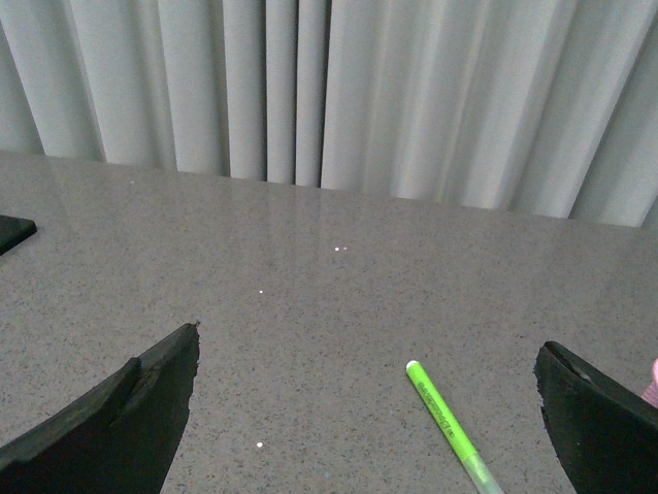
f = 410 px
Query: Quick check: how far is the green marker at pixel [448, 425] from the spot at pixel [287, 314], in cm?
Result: 19.8 cm
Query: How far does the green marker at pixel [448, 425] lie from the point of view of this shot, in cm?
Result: 32.8 cm
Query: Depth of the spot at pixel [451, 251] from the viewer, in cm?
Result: 57.3 cm
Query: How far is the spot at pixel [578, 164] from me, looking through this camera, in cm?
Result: 64.0 cm
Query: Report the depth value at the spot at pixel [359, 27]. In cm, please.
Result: 58.8 cm
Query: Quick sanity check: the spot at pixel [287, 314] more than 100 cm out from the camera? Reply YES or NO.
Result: NO
